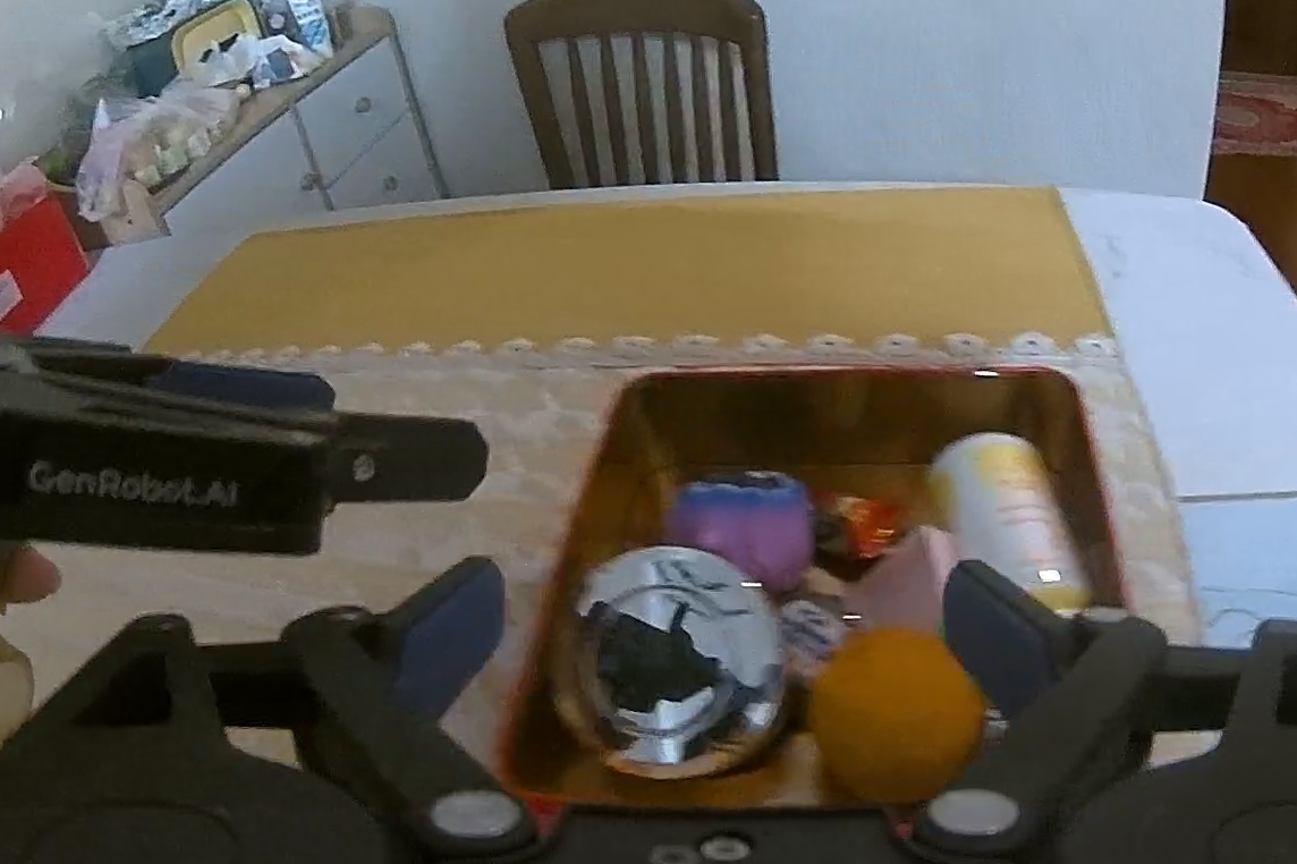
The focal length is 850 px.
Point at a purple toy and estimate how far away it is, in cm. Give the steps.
Position in the image: (748, 519)
Edges: (681, 487), (813, 548)
Apparent span = sqrt((813 - 681)**2 + (548 - 487)**2) = 145 px
Actual span ~ 5.0 cm
Distance from the camera = focal length * actual span / apparent span = 850 * 5.0 / 145 = 29.3 cm
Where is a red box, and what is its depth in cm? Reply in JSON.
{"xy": [31, 263], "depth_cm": 61.8}
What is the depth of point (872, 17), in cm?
111.1
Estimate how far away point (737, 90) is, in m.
1.069
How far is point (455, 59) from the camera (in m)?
1.218
